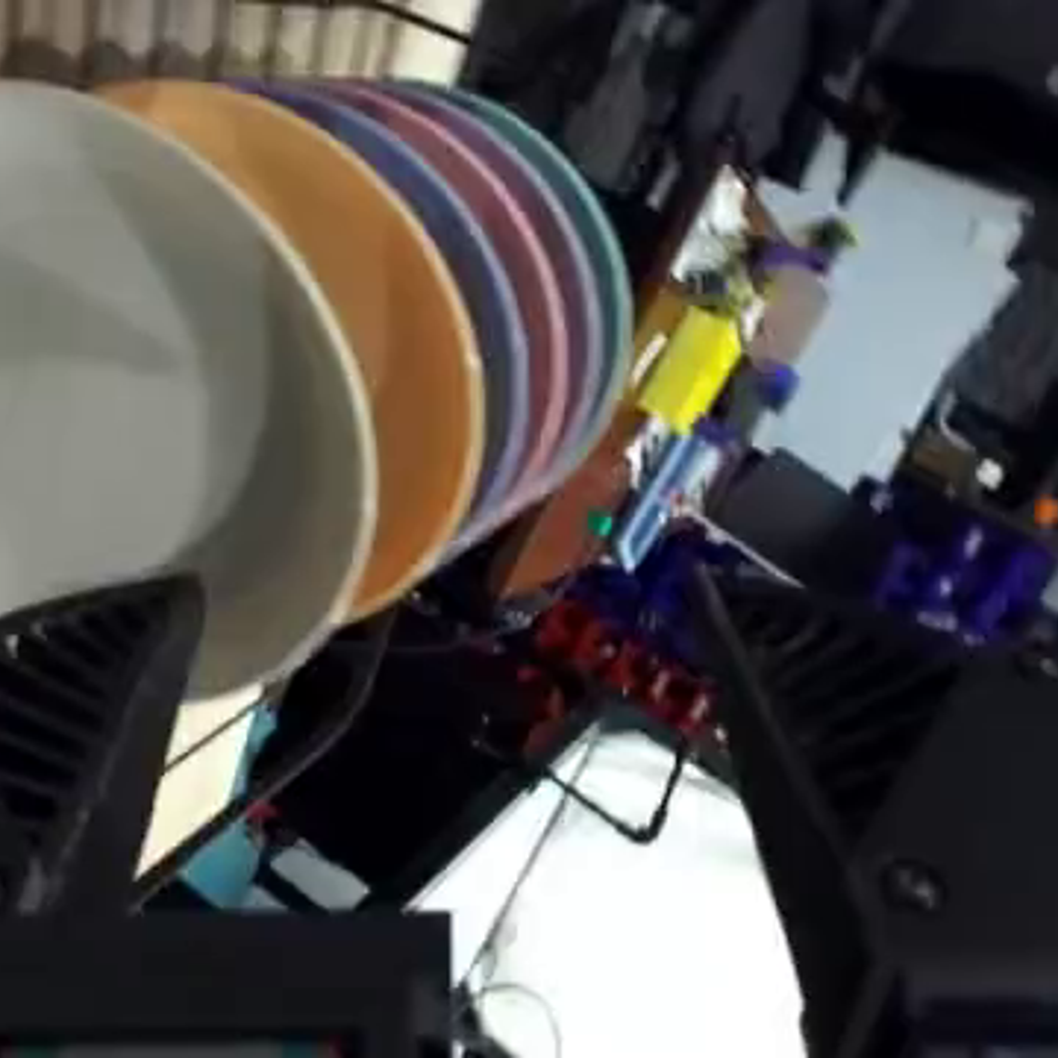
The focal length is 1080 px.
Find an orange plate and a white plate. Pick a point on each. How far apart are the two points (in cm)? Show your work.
Orange plate: pixel (315, 189), depth: about 30.4 cm
White plate: pixel (160, 451), depth: about 31.4 cm
Difference across the image: about 8.7 cm
Depth difference = 31.4 - 30.4 = 1.0 cm
Distance = sqrt(difference across the image^2 + depth difference^2) = sqrt(8.7^2 + 1.0^2) = 8.8 cm
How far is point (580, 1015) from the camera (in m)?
3.015
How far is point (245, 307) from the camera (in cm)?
27.7
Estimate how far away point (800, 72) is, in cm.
237.2
